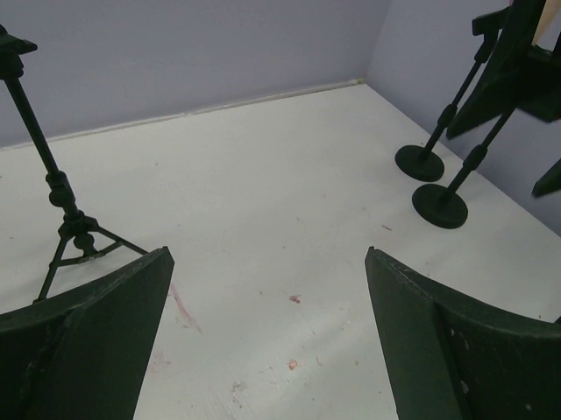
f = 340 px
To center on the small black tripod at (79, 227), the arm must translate left.
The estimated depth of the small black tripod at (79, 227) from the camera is 0.407 m.
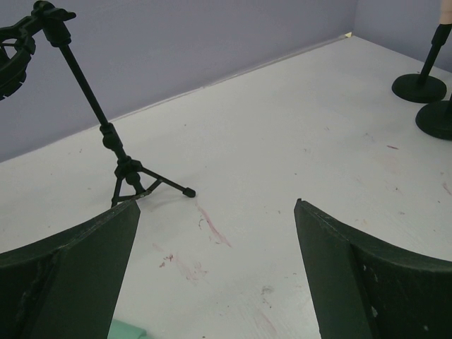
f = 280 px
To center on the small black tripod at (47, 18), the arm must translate left.
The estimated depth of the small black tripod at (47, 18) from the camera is 0.263 m.
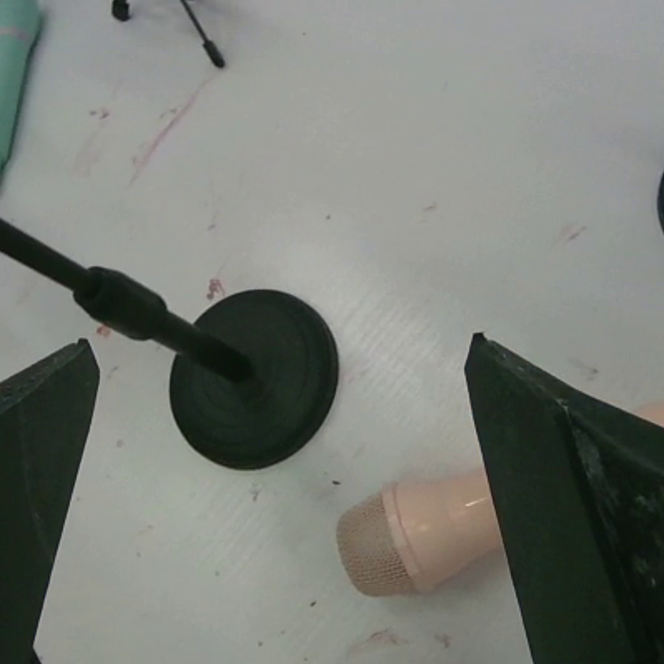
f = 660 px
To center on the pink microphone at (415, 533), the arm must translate right.
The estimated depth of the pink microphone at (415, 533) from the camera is 0.283 m.
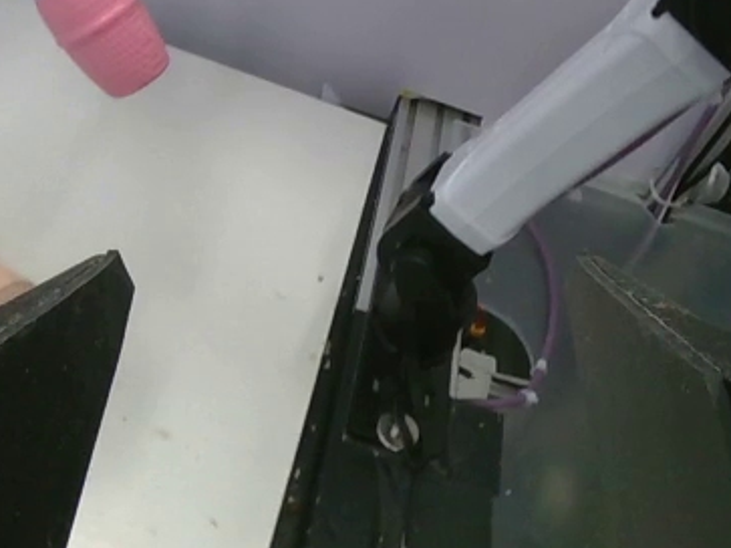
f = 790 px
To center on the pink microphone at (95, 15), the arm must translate left.
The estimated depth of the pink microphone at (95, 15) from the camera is 0.342 m.
